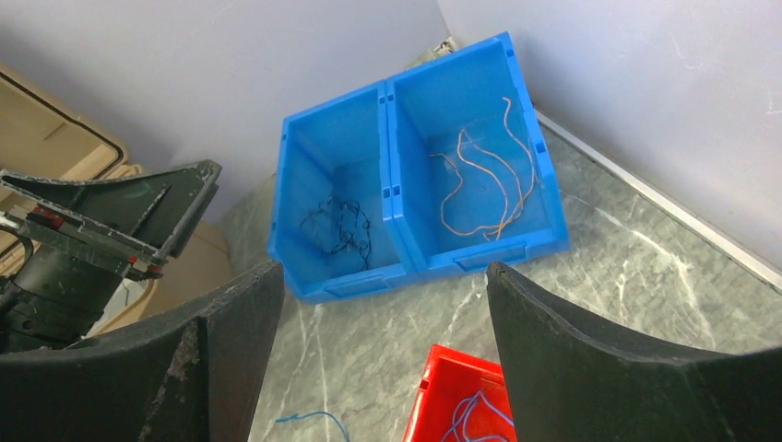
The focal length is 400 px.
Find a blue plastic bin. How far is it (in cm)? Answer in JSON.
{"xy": [444, 96], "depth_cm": 50.3}
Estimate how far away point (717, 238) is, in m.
0.373
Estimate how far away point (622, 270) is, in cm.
39.1
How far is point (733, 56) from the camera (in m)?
0.272
